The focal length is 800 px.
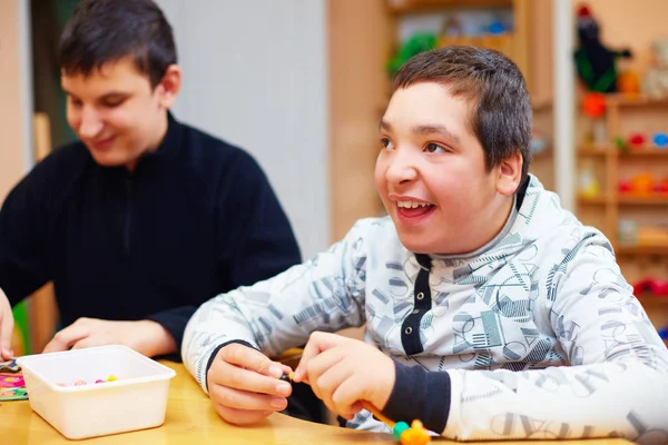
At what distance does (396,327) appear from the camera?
3.54ft

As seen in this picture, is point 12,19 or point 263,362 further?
point 12,19

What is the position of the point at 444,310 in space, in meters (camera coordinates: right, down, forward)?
(0.14, 0.11, 1.04)

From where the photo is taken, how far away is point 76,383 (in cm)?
98

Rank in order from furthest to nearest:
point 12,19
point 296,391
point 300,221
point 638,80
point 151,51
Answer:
1. point 638,80
2. point 300,221
3. point 12,19
4. point 151,51
5. point 296,391

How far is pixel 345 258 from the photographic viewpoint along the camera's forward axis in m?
1.22

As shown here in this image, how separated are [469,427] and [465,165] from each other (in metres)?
0.34

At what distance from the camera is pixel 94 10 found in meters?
1.53

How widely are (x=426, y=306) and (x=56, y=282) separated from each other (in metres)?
0.97

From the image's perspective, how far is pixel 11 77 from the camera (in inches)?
110

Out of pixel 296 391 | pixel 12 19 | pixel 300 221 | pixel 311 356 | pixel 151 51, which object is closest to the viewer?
pixel 311 356

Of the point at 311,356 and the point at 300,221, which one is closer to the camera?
the point at 311,356

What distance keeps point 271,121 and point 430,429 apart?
2674 millimetres

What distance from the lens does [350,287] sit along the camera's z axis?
121 cm

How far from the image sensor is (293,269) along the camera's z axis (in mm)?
1244

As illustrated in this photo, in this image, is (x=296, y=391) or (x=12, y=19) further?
(x=12, y=19)

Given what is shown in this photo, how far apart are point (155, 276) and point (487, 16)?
3.25 metres

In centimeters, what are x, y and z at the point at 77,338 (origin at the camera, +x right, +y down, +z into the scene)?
(-39, 18, 121)

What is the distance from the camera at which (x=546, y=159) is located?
4086 millimetres

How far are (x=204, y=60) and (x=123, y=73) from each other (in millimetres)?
1931

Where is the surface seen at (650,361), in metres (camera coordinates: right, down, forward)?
(0.33, 0.15, 0.84)

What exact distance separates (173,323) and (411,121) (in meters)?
0.55

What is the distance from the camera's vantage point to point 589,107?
4008 mm
